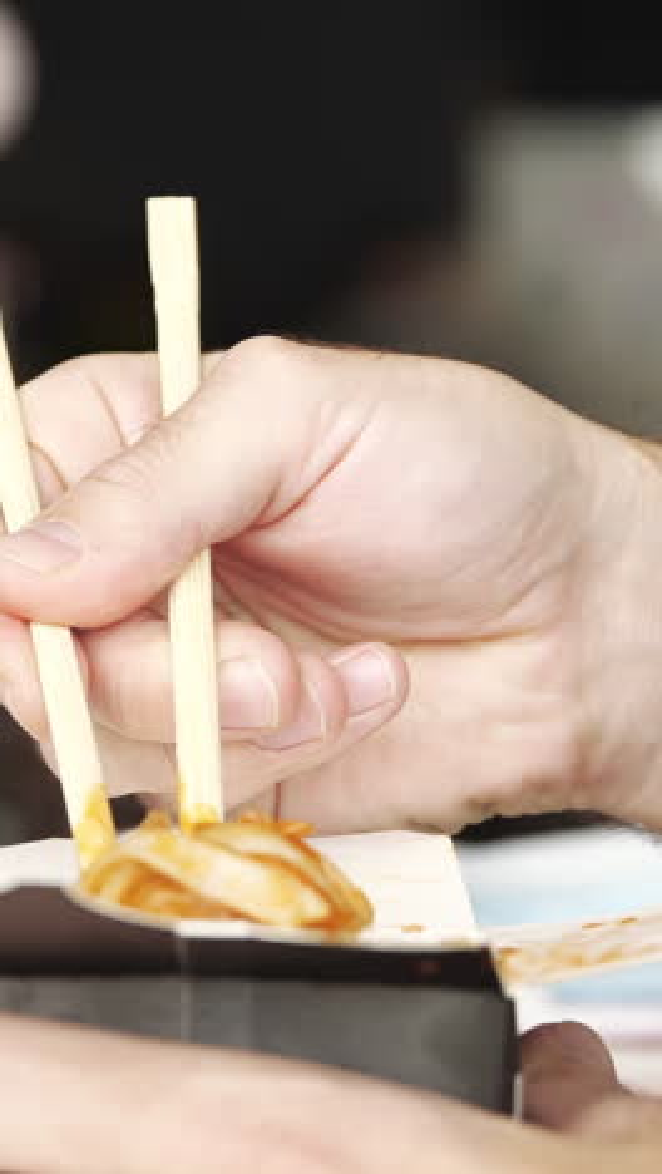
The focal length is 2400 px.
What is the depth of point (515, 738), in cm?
58.6
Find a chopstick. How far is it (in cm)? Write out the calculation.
Position in the image: (199, 573)
Edge pixels: (169, 196), (199, 824)
Size in pixels = √((199 - 169)² + (824 - 196)²) = 629 px
Real size ≈ 12.0 cm
Depth = focal length · real size / size in pixels = 2400 · 12.0 / 629 = 45.8 cm
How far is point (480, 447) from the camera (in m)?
0.523
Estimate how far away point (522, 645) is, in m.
0.578
